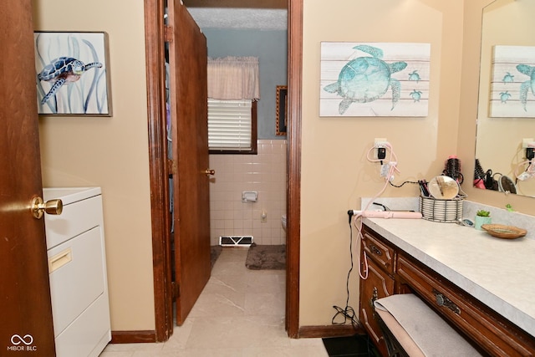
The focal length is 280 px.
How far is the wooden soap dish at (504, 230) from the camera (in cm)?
122.2
